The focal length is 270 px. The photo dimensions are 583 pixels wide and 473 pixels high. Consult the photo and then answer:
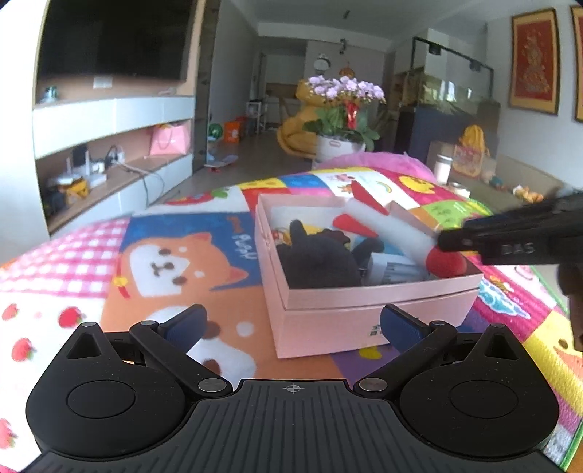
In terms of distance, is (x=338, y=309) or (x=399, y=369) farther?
(x=338, y=309)

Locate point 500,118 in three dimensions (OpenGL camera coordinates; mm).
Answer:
(2085, 1206, -1916)

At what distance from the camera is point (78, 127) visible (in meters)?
0.877

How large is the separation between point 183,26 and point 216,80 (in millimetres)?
1743

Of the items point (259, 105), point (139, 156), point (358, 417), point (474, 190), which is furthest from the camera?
point (259, 105)

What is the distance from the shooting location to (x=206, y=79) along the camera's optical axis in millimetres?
2242

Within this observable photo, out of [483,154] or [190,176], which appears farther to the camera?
[190,176]

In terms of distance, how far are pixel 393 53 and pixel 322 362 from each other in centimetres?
563.4

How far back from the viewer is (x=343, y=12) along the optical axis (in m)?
3.313

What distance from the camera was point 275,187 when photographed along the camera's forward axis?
55.0cm

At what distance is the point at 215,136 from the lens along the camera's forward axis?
9.049ft

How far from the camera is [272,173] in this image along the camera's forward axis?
262.6 centimetres

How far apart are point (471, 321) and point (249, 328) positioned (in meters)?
0.241

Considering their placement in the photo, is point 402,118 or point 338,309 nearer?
point 338,309

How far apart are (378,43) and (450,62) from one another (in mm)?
2450

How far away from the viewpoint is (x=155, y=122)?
1.578 meters

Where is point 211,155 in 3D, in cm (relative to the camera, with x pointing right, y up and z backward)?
(-91.7, 96.3, -293.0)

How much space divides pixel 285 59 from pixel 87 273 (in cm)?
619.7

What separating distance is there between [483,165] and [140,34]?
2.590m

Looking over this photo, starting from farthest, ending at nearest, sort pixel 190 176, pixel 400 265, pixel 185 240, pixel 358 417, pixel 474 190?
1. pixel 190 176
2. pixel 474 190
3. pixel 185 240
4. pixel 400 265
5. pixel 358 417

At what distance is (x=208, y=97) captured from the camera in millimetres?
2396

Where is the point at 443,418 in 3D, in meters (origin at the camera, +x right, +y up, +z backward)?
(0.033, -0.039, -0.043)

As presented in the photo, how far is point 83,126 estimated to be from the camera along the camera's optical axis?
90.9 centimetres
